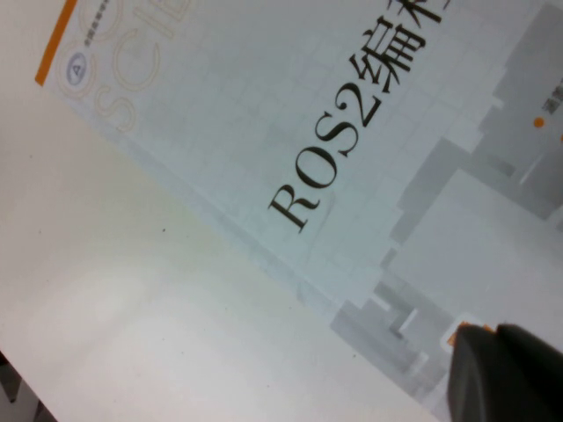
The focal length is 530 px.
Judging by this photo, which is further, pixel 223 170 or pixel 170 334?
pixel 170 334

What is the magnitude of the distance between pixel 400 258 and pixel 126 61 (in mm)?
142

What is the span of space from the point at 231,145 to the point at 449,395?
0.12 metres

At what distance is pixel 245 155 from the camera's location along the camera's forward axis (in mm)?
202

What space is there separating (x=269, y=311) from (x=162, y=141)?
85mm

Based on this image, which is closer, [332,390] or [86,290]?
[332,390]

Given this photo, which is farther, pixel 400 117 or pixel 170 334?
pixel 170 334

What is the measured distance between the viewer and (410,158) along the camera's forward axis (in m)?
0.17

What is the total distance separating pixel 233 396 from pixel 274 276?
0.232ft

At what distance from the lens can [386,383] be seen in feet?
0.68

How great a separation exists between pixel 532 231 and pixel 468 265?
0.02m

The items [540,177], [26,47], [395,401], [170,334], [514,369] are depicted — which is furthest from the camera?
[26,47]

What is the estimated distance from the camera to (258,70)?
0.650 feet

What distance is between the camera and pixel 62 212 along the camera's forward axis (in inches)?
11.18

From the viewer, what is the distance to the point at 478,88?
6.39 inches

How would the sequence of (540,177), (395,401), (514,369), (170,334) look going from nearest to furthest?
(514,369) < (540,177) < (395,401) < (170,334)

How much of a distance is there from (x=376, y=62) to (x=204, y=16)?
74 mm

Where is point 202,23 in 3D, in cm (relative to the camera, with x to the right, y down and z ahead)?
(-3.0, -7.8, 20.9)

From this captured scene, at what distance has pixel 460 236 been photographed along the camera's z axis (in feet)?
0.55

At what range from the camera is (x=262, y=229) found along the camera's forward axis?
0.20 meters

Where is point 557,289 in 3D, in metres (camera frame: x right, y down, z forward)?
(0.080, 0.019, 0.155)

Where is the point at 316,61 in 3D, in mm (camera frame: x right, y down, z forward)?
(13, -57, 187)

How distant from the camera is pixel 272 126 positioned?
19.6cm
